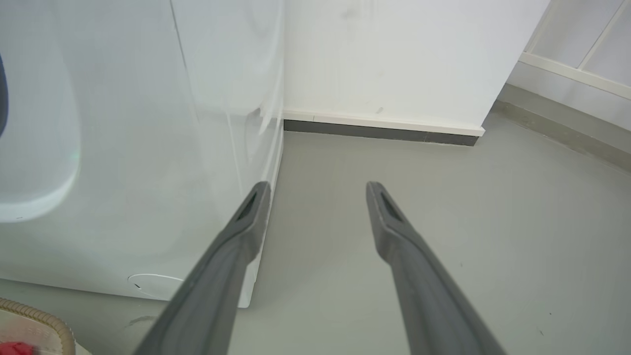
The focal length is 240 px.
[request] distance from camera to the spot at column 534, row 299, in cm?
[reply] 47.0
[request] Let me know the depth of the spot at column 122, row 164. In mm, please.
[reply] 189
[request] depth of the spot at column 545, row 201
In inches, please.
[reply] 26.9
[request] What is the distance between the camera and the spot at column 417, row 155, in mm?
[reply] 797
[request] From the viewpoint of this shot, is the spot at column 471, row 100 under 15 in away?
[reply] Nope.
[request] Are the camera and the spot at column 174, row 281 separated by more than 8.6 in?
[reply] Yep.
